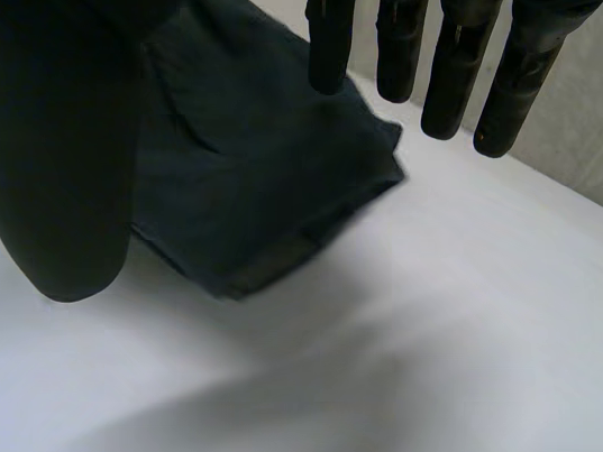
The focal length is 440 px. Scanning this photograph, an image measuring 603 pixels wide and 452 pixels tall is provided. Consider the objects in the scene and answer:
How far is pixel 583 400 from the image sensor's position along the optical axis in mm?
231

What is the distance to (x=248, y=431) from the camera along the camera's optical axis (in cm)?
16.7

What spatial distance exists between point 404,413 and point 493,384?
62mm

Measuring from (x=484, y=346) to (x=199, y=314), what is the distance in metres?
0.160

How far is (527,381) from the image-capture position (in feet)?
0.761

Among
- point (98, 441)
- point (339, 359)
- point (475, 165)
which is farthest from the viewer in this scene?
point (475, 165)

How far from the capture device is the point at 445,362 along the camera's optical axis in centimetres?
22.7

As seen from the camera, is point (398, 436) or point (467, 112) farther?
point (467, 112)

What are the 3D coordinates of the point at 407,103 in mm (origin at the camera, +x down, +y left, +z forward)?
(-221, -191, 799)

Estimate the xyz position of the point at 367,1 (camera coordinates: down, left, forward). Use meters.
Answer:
(-0.450, -0.133, 0.889)

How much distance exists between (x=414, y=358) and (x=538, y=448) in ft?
0.220

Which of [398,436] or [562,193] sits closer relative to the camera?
[398,436]

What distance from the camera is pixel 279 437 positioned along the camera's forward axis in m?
0.168

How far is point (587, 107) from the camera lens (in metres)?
0.611

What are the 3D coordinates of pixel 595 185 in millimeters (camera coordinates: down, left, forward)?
(-58, -420, 614)

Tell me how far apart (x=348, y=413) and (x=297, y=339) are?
0.045 m

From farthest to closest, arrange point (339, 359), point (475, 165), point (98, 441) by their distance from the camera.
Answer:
1. point (475, 165)
2. point (339, 359)
3. point (98, 441)

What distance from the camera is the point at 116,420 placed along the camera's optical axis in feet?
0.520

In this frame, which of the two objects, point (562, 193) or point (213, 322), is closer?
point (213, 322)

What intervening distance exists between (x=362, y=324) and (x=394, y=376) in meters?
0.035

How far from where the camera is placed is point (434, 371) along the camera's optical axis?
8.67 inches

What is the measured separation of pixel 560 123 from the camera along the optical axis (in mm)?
640

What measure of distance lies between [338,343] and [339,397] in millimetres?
33
